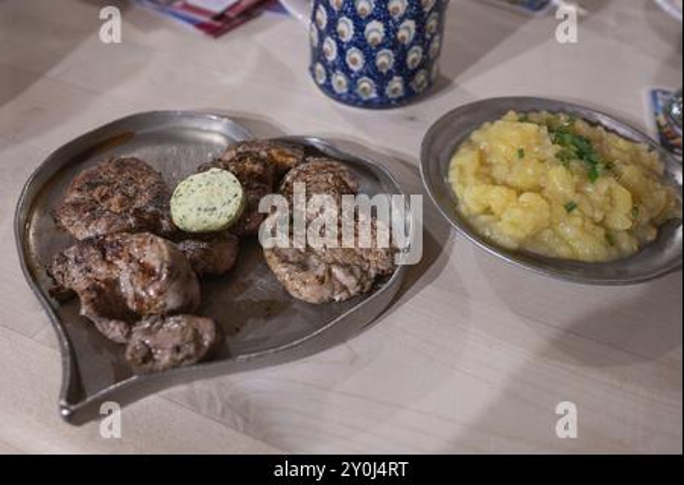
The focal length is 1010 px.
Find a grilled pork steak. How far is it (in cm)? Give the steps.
Position in the image: (327, 260)
Endpoints: (316, 160), (335, 300)
Size in pixels = √((335 - 316)² + (300 - 160)²) = 141 px
True size ≈ 9.7 cm
Distance from the camera = focal length · true size / size in pixels = 1010 · 9.7 / 141 = 69.5 cm
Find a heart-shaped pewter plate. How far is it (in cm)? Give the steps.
Position in the image: (222, 297)
Endpoints: (15, 233), (386, 306)
Size in pixels = √((386 - 15)² + (306 - 233)²) = 378 px
True size ≈ 25.8 cm
Distance from the camera = focal length · true size / size in pixels = 1010 · 25.8 / 378 = 68.9 cm
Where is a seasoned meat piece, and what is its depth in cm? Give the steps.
Position in the image: (126, 280)
Endpoints: (49, 272), (198, 285)
Size in pixels = √((198 - 49)² + (285 - 272)²) = 150 px
True size ≈ 9.8 cm
Distance from the camera = focal length · true size / size in pixels = 1010 · 9.8 / 150 = 66.0 cm
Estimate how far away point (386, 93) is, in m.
0.872
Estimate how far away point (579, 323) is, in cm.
70.8
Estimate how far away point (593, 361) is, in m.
0.679
